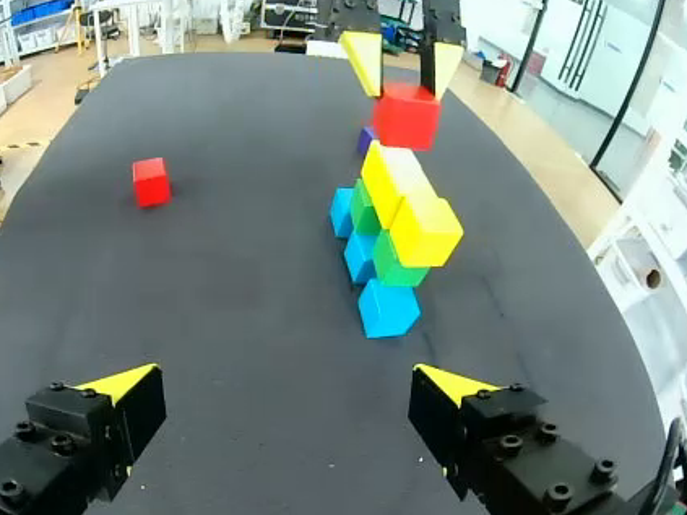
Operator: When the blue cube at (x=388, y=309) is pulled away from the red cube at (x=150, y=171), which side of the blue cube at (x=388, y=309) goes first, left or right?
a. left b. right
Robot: b.
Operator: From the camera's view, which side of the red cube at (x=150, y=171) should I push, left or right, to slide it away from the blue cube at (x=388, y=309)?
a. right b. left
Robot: a.
